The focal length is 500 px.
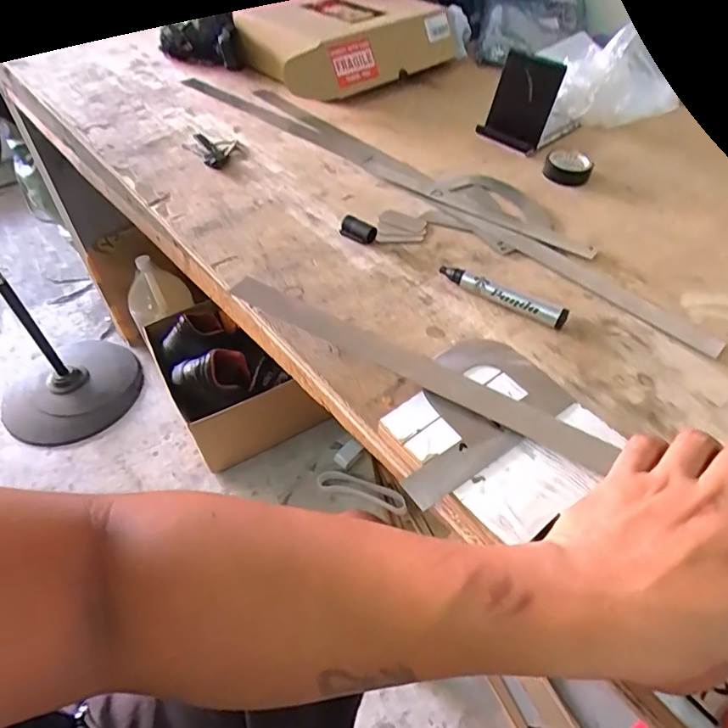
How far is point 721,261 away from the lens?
0.49 meters

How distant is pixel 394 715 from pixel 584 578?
816 mm

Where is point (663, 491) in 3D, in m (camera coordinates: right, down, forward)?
(0.155, 0.066, 0.259)

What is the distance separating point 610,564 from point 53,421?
1444 millimetres

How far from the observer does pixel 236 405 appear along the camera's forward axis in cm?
104.0

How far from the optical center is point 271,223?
0.52 m

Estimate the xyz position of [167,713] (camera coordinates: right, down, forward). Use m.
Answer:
(-0.145, 0.257, 0.369)

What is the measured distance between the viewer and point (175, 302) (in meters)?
1.26

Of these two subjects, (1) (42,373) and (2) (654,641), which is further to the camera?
(1) (42,373)

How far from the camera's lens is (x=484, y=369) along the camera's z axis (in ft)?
1.23

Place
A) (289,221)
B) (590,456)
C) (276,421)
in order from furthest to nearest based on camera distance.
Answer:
1. (276,421)
2. (289,221)
3. (590,456)

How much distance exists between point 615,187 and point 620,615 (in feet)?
1.64

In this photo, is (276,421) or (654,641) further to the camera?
(276,421)

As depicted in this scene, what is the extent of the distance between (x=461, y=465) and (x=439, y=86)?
1.891 ft

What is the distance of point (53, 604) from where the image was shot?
20.3 cm

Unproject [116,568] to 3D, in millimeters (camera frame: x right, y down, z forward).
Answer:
(-110, 91, 222)

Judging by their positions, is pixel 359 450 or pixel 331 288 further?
pixel 359 450

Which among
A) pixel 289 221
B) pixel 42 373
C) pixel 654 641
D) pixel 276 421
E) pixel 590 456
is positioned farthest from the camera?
pixel 42 373

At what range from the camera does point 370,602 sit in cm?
22.9

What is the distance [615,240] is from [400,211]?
0.723ft

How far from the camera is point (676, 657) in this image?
21.8 centimetres

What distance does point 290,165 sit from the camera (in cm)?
58.9

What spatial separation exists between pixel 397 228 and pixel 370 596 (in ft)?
1.21
